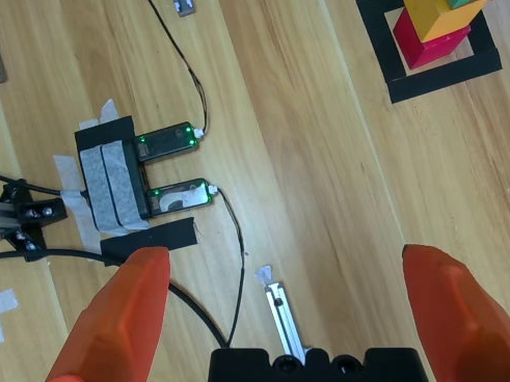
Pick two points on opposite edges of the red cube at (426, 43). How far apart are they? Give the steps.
Real size ≈ 5.3 cm
Edge pixels: (394, 35), (453, 50)
Apparent size = √((453 − 394)² + (50 − 35)²) = 61 px
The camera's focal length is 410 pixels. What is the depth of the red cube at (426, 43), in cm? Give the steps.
Distance from the camera = focal length × real size / apparent size = 410 × 5.3 / 61 = 35.6 cm
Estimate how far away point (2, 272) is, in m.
0.376
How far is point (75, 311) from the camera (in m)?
0.372
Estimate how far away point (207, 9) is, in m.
0.373
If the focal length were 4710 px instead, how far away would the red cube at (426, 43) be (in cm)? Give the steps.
Distance from the camera = focal length × real size / apparent size = 4710 × 5.3 / 61 = 409.2 cm
